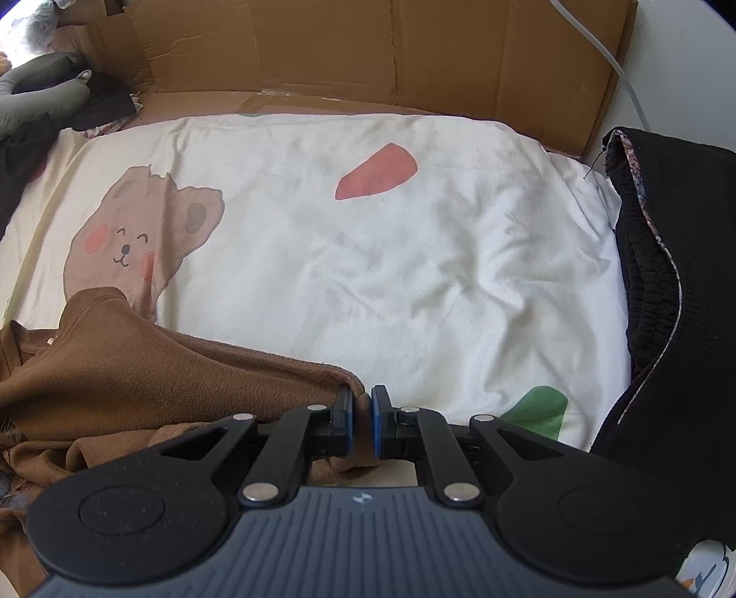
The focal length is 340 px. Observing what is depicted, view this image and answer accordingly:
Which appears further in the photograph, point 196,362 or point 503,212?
point 503,212

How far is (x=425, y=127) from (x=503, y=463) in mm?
322

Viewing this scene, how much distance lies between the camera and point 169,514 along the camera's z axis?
4.4 cm

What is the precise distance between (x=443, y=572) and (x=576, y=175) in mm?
347

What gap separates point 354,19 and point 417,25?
76 millimetres

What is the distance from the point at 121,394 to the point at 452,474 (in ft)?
0.514

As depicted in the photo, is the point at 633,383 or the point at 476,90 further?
the point at 476,90

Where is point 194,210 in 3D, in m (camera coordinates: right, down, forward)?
(-0.156, -0.093, 0.274)

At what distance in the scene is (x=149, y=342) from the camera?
0.144 metres

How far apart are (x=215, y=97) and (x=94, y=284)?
370mm

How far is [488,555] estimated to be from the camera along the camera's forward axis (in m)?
0.040

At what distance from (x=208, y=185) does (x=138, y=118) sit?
14.99 inches

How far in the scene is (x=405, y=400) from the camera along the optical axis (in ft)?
0.635

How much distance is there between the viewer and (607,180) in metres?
0.274

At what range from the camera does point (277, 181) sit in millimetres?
286

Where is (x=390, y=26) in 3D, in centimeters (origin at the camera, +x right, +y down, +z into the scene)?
(2.5, -30.9, 27.2)

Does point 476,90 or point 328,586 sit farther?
point 476,90

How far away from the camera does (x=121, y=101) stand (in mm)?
428

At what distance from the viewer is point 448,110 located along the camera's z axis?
13.33 inches

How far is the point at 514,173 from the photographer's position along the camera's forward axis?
0.847 ft

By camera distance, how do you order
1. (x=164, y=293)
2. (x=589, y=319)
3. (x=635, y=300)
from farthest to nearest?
(x=164, y=293), (x=589, y=319), (x=635, y=300)

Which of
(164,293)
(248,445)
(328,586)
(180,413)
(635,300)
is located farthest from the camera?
(164,293)

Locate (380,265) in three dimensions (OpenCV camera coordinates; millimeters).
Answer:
(9, -33, 237)
